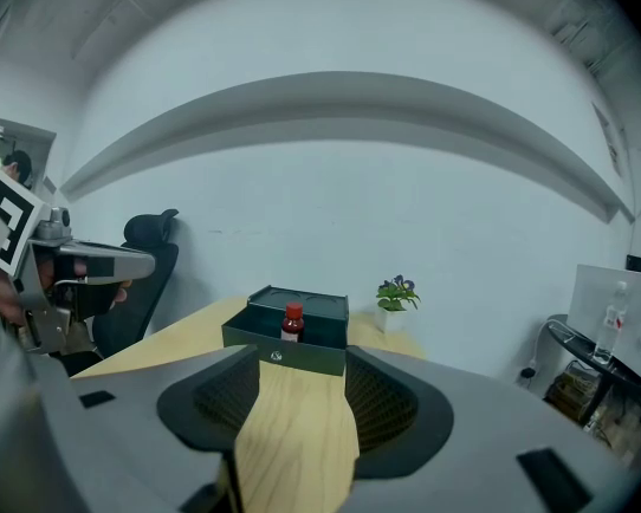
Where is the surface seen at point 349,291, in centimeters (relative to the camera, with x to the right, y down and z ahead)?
(10.1, 12.0, 61.0)

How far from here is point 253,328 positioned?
1.369 ft

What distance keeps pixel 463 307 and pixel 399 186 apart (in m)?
0.509

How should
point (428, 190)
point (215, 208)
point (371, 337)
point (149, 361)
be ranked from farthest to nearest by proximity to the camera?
1. point (215, 208)
2. point (428, 190)
3. point (371, 337)
4. point (149, 361)

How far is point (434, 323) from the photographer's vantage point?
0.589m

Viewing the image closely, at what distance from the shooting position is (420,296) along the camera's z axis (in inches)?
23.17

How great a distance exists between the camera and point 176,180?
650mm

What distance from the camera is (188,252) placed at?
664 millimetres

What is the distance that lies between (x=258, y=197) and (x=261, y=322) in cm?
44.0

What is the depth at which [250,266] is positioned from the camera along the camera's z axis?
63.9cm

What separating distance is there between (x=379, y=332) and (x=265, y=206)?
557 millimetres

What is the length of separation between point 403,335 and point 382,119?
726 millimetres

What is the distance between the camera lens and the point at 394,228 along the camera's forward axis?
1.916 feet

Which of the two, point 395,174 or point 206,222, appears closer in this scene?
point 395,174

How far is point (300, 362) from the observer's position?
0.961 ft

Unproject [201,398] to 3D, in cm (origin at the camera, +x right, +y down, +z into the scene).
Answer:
(-4.6, 5.8, 5.1)

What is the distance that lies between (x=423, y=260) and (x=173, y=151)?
3.950 feet

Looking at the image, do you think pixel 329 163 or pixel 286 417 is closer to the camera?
pixel 286 417

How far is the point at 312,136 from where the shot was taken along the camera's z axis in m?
0.587

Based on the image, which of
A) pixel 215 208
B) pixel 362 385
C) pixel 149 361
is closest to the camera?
pixel 362 385

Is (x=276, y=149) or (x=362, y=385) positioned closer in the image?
(x=362, y=385)

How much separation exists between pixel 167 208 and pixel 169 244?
287 mm

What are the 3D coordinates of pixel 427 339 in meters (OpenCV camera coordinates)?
(0.408, 0.310, 0.594)
